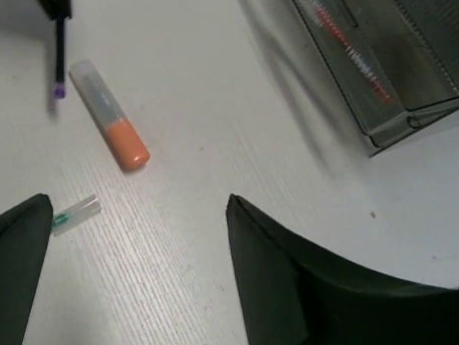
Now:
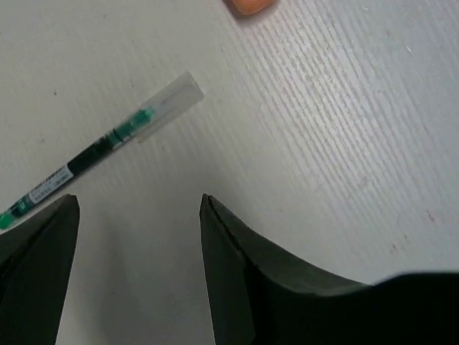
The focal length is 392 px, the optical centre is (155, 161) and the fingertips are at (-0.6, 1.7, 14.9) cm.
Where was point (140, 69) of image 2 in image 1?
[64, 189]
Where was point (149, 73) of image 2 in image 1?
[70, 192]
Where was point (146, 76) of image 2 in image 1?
[68, 194]
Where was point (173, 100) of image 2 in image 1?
[83, 210]
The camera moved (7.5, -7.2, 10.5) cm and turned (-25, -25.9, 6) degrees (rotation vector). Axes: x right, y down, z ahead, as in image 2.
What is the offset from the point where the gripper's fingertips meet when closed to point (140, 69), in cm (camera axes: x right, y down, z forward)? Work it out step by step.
Same point in image 1: (64, 189)
Lens distortion: small
Without the rotation = (64, 189) rotated by (25, 25.9, -6) degrees = (241, 9)
Shift in x = 241 - 140 = 101 px
Pixels from centre = 241 - 155 = 86 px
Depth = (focal length × move right - pixels from centre × move ahead) / shift = (392 × 7.5 - 86 × 10.5) / 101 = (2940 - 903) / 101 = 2037 / 101 = 20.2 cm
Right of the camera = (x - centre x) × depth / focal length = (140 - 155) × 20.2 / 392 = -0.8 cm
Down from the camera = (y - centre y) × depth / focal length = (69 - 161) × 20.2 / 392 = -4.7 cm
From the fingertips = (right, down, depth) - fingertips = (-0.8, -4.7, 20.2) - (-0.6, 1.7, 14.9) = (-0.2, -6.4, 5.3) cm
Is that point where the fingertips would close? no
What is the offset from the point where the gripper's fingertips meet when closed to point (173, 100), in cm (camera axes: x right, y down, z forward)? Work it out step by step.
Same point in image 1: (83, 210)
Lens distortion: small
Without the rotation = (83, 210) rotated by (25, 25.9, -6) degrees = (263, 29)
Shift in x = 263 - 173 = 90 px
Pixels from centre = 263 - 155 = 108 px
Depth = (focal length × move right - pixels from centre × move ahead) / shift = (392 × 7.5 - 108 × 10.5) / 90 = (2940 - 1134) / 90 = 1806 / 90 = 20.1 cm
Right of the camera = (x - centre x) × depth / focal length = (173 - 155) × 20.1 / 392 = 0.9 cm
Down from the camera = (y - centre y) × depth / focal length = (100 - 161) × 20.1 / 392 = -3.1 cm
From the fingertips = (right, down, depth) - fingertips = (0.9, -3.1, 20.1) - (-0.6, 1.7, 14.9) = (1.5, -4.8, 5.2) cm
Is that point where the fingertips would close? no
